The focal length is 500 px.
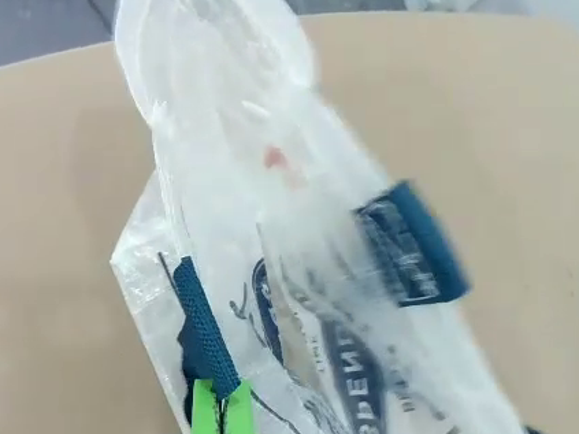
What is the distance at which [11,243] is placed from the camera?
0.322 meters

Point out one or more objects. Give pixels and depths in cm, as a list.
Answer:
- navy strap [203,329]: 13.6 cm

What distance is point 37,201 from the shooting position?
0.335 meters

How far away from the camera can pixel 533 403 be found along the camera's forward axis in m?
0.437

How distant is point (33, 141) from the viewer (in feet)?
1.124

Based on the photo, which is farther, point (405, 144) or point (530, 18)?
point (530, 18)

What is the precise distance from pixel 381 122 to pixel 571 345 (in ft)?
1.029

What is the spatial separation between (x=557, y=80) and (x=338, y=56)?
0.312 m

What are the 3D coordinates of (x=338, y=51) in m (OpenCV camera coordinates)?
(0.047, -0.153, 0.443)

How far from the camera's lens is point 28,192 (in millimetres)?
334

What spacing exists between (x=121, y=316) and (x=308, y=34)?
0.293 metres

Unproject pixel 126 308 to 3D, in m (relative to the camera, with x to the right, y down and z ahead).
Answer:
(-0.116, 0.065, 0.339)

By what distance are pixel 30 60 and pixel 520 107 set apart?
1.613 feet

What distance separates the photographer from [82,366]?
320 mm

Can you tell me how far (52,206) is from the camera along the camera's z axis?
338 millimetres

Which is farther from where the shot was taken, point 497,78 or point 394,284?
point 497,78

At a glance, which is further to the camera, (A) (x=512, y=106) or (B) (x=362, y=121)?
(A) (x=512, y=106)

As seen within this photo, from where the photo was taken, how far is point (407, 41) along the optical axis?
47.4 centimetres
